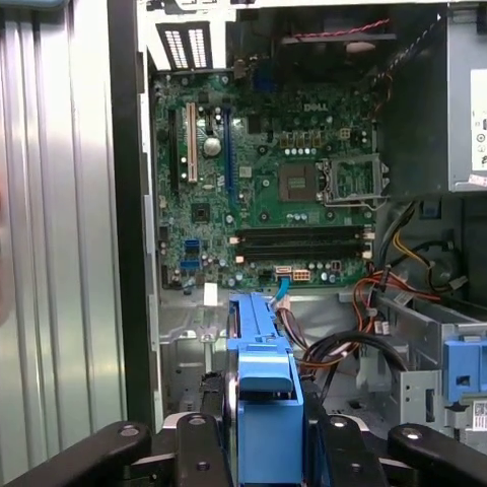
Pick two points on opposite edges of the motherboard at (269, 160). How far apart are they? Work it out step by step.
Actual size ≈ 22.3 cm
Opposite edges: (267, 87), (273, 285)
Apparent size = sqrt((273 - 267)^2 + (285 - 87)^2) = 198 px
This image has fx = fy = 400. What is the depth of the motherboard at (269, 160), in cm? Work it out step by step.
Distance = focal length * actual size / apparent size = 400 * 22.3 / 198 = 45.1 cm
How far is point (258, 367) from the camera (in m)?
0.135
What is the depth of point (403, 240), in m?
0.466
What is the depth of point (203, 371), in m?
0.478
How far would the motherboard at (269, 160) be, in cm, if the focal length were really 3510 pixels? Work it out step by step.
Distance = focal length * actual size / apparent size = 3510 * 22.3 / 198 = 395.3 cm
